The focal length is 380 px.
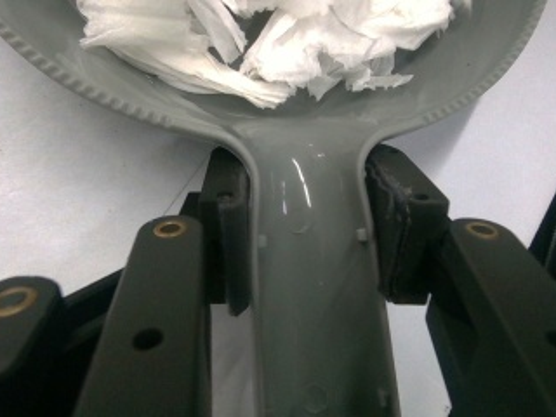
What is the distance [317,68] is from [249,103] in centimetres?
2.0

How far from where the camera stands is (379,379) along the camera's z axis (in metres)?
0.075

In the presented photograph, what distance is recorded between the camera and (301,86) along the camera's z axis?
101 millimetres

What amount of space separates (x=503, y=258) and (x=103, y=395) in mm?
65

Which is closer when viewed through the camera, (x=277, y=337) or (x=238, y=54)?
(x=277, y=337)

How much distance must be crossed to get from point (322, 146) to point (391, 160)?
0.018 m

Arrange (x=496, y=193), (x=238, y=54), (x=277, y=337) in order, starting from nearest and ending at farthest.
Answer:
(x=277, y=337) < (x=238, y=54) < (x=496, y=193)

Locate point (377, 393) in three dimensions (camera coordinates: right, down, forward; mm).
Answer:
(20, 37, 74)

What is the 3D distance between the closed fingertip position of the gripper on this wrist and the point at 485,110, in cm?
8.0

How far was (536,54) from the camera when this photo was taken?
0.462 feet

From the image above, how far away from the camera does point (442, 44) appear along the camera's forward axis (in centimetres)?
10.7

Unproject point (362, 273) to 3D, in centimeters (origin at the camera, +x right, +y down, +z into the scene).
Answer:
(1.9, 1.4, 8.4)

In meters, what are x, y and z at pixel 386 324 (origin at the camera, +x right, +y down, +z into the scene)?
(0.023, 0.025, 0.081)

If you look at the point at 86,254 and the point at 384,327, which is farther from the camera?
the point at 86,254

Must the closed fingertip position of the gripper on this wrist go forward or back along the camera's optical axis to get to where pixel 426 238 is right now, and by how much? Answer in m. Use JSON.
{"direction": "back", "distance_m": 0.033}

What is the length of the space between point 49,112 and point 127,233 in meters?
0.042

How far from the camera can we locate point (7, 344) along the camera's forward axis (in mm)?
48

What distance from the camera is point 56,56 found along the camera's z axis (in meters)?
0.083

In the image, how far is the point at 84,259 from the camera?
0.341 feet

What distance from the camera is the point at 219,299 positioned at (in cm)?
8.2

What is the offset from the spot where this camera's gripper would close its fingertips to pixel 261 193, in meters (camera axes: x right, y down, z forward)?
(-0.009, 0.001, -0.017)

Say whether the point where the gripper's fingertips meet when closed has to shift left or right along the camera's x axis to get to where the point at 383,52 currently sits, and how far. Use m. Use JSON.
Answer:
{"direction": "right", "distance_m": 0.023}

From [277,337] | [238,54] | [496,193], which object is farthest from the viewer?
[496,193]

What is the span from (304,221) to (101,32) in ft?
0.217

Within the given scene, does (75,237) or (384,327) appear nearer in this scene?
(384,327)

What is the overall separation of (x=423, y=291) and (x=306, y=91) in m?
0.060

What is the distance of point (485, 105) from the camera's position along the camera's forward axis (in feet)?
0.440
